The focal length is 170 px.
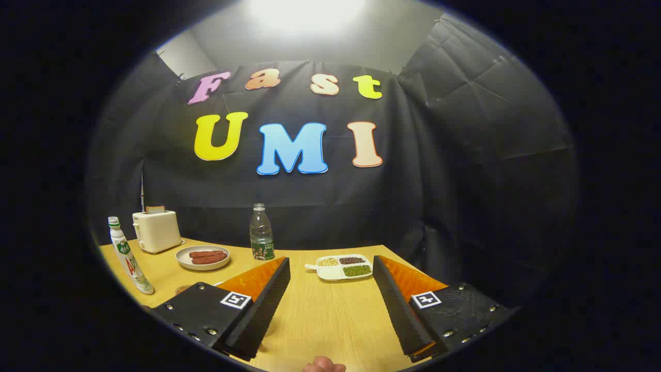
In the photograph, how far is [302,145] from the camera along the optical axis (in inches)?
33.12

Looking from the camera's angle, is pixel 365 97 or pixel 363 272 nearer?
pixel 363 272

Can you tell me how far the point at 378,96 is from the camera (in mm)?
982

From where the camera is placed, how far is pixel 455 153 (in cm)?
74.2

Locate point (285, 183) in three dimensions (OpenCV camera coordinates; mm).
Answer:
(-246, -50, 805)

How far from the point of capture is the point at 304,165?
837mm

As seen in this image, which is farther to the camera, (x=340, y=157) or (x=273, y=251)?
(x=340, y=157)

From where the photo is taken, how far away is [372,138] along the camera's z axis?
0.945 meters

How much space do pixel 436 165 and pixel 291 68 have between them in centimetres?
120.4

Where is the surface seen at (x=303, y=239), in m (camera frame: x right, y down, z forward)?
(-0.161, 0.269, 0.808)

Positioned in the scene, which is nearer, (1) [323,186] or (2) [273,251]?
(2) [273,251]

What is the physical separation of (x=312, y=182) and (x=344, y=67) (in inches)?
40.98

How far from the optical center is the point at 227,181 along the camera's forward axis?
0.721 metres

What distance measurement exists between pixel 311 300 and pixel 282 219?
569 millimetres

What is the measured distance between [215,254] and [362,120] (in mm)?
1053

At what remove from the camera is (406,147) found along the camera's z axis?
37.49 inches

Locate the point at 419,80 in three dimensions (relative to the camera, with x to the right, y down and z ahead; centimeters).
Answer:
(63.4, -97.2, 88.9)

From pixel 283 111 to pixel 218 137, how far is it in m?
0.399

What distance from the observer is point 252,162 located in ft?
2.508

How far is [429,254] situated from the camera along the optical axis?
83.0cm

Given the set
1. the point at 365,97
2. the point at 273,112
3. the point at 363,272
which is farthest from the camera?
the point at 365,97

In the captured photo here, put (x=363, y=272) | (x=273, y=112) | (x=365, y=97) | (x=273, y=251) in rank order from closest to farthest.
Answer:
(x=363, y=272)
(x=273, y=251)
(x=273, y=112)
(x=365, y=97)

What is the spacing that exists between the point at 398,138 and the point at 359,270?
90.7 cm
